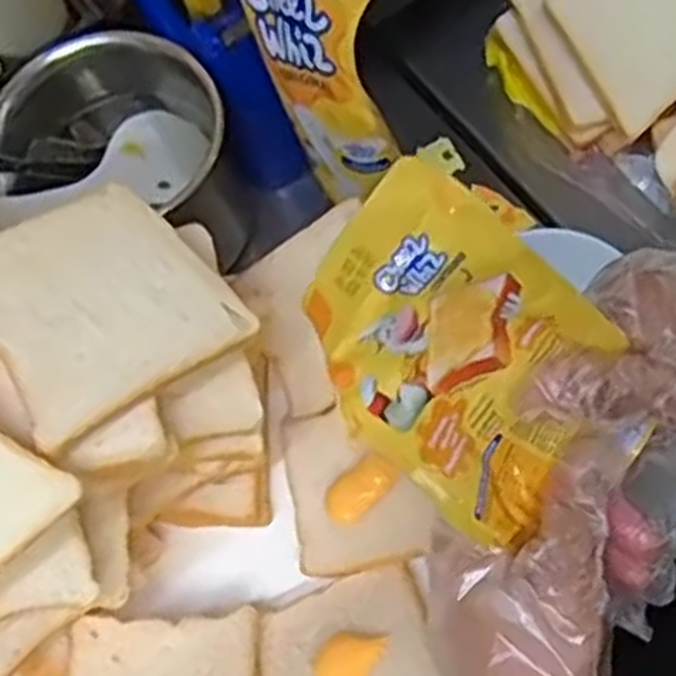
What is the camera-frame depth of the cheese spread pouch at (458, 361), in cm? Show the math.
Edges: (333, 241), (561, 454)
True size across the view ≈ 10.2 cm
Apparent size = sqrt((561 - 333)^2 + (454 - 241)^2) = 312 px
Focal length ≈ 890 px
Depth = focal length * true size / apparent size = 890 * 10.2 / 312 = 29.1 cm
